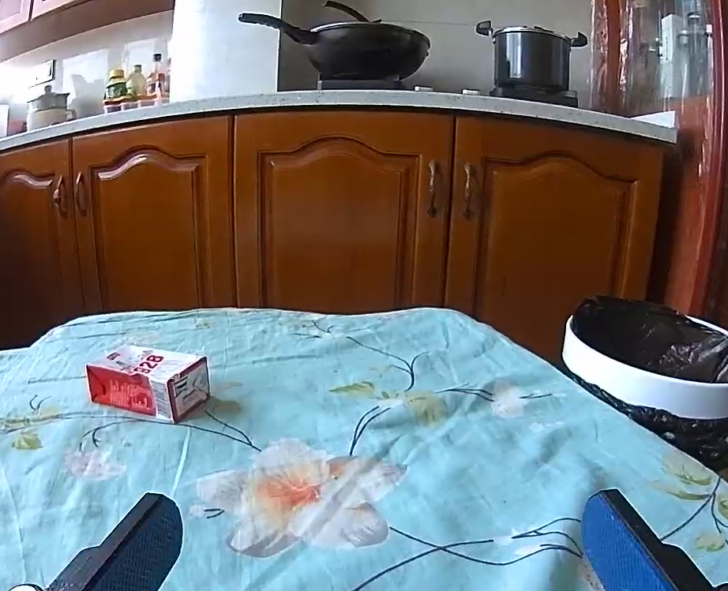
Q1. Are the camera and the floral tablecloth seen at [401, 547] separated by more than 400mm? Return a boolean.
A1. False

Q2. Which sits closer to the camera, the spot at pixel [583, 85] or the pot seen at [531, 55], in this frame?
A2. pot seen at [531, 55]

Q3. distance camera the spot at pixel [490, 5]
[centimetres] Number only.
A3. 130.9

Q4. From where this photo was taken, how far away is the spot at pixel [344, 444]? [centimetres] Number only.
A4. 28.3

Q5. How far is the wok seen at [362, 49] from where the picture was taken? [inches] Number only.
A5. 42.1

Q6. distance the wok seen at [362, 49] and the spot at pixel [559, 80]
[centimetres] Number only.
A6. 48.3

